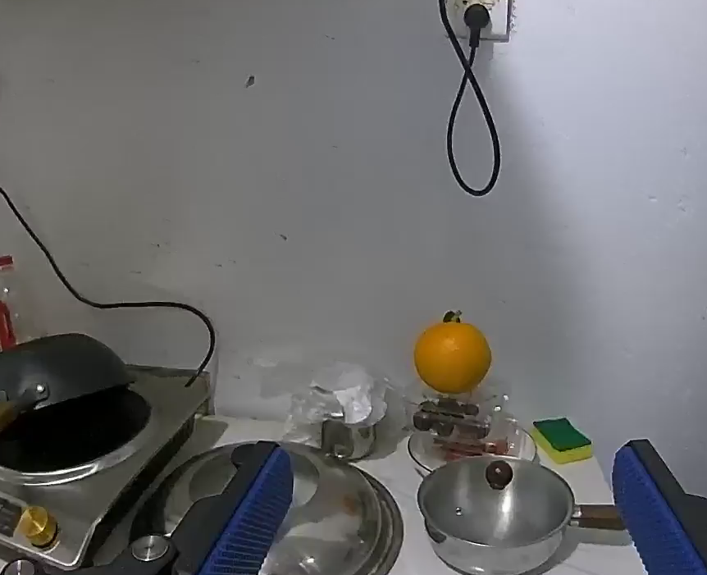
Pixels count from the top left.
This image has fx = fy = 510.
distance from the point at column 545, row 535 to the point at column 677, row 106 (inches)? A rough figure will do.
That's roughly 24 in.
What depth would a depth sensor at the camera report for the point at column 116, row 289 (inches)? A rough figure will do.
That's 33 in.
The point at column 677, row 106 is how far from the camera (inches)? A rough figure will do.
I'd say 23 in.
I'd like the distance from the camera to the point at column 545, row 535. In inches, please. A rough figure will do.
The depth is 18 in.
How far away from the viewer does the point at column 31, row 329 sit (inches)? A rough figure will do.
33 in.
